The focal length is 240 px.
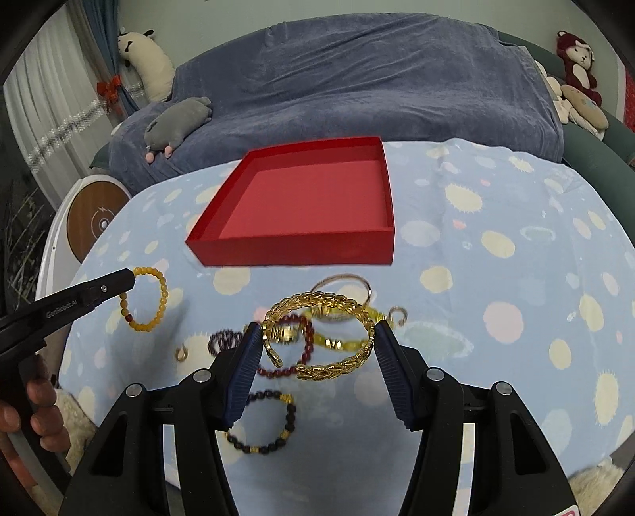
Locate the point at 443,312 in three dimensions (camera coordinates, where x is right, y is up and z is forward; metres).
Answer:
(0.116, -0.042, 0.205)

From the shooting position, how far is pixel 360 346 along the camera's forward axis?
7.93 inches

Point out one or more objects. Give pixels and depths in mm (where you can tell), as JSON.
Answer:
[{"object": "gold bangle", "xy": [318, 335]}, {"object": "red box", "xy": [306, 206], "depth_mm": 343}, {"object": "loose bracelets", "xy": [286, 357]}, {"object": "yellow bead bracelet", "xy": [148, 298]}, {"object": "spotted cloth", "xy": [496, 278], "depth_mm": 213}]

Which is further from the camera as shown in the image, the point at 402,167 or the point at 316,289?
the point at 402,167

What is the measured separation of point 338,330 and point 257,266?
0.418ft

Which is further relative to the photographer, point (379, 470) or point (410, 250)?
point (410, 250)

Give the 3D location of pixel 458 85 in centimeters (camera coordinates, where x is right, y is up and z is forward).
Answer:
(66.0, 85.8, 78.1)

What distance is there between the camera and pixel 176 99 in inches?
45.82

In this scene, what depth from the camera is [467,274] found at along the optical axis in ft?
0.74

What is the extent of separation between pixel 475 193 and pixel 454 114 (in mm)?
663

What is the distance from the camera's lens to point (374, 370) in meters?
0.19

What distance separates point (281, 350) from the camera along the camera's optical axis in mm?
214

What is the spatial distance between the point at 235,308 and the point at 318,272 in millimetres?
99

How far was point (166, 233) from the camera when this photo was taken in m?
0.39

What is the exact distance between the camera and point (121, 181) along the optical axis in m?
0.94

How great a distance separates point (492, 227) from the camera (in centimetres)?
25.7

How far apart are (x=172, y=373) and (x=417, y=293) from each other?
0.27 m

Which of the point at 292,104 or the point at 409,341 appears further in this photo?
the point at 292,104
